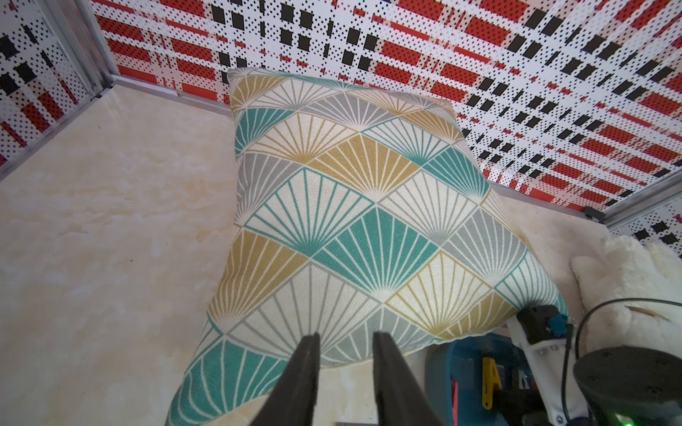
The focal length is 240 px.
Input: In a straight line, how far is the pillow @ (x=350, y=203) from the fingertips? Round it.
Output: around 0.13 meters
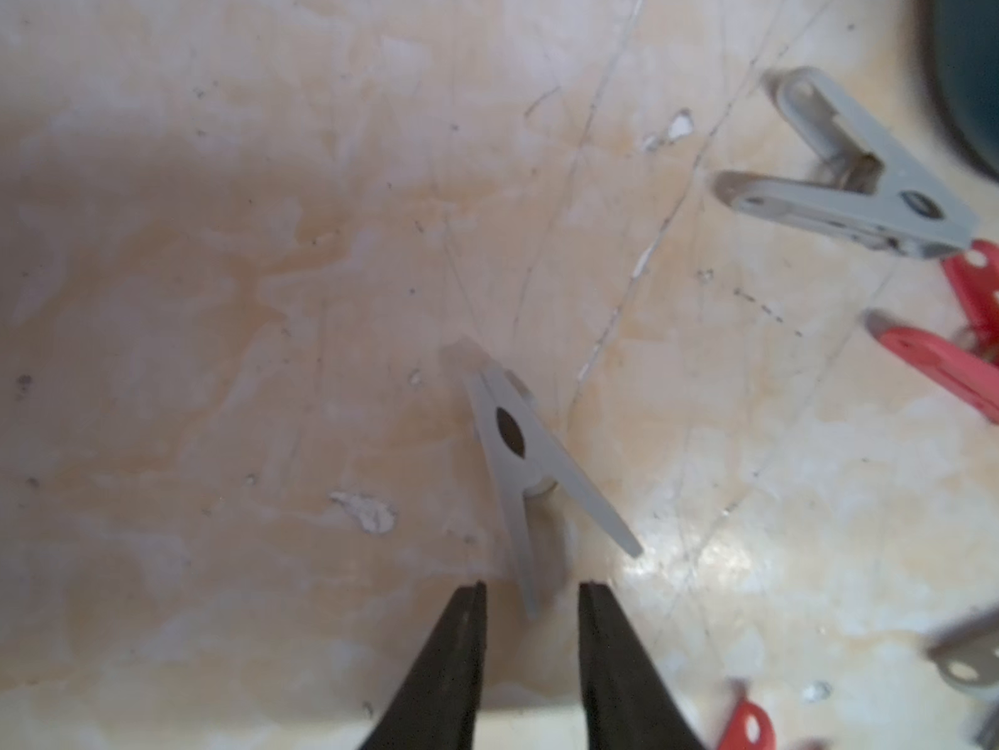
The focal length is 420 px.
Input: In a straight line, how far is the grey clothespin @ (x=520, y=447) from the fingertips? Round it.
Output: around 0.03 meters
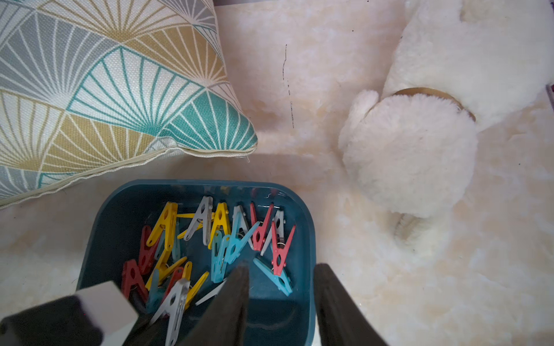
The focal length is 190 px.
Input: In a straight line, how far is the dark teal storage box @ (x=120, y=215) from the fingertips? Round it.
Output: around 0.24 meters
